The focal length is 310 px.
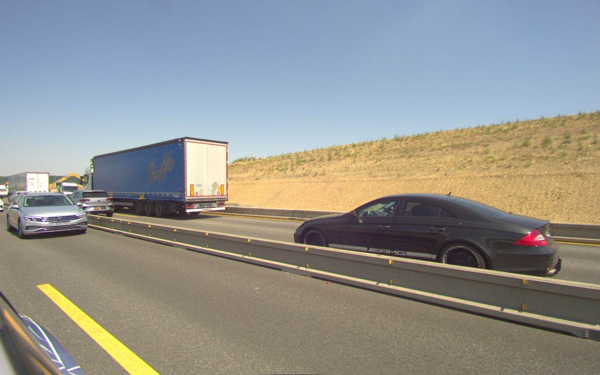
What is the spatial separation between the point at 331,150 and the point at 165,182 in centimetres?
5134

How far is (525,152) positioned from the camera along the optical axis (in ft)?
127

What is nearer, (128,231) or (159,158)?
(128,231)

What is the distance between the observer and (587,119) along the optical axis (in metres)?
39.7

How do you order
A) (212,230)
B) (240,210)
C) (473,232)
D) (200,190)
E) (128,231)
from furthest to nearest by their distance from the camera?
(240,210)
(200,190)
(212,230)
(128,231)
(473,232)

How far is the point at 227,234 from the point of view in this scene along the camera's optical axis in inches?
422

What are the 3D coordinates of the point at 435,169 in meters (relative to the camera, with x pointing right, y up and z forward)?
(17.60, 2.02, 39.16)

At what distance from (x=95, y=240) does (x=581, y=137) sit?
49143 millimetres

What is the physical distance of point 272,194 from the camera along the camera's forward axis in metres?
51.4

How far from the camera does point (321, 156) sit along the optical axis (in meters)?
64.5

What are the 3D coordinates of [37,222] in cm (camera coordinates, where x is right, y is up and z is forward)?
(-891, -119, 1077)

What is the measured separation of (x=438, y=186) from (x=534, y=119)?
22.2 metres

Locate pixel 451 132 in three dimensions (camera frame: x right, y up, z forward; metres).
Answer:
(25.71, 8.72, 51.34)

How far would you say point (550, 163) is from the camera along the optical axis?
104 feet

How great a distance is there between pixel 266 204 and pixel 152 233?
129 feet

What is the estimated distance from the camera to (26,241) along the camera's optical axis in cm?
967

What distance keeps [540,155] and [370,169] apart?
21801 millimetres

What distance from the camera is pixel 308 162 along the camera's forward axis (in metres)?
63.7

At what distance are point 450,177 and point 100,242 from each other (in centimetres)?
3606

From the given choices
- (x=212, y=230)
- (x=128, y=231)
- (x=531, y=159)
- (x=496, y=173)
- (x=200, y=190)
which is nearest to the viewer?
(x=128, y=231)

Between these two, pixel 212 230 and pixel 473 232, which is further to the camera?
pixel 212 230

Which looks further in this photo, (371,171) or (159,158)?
(371,171)

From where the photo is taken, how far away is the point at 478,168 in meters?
35.6
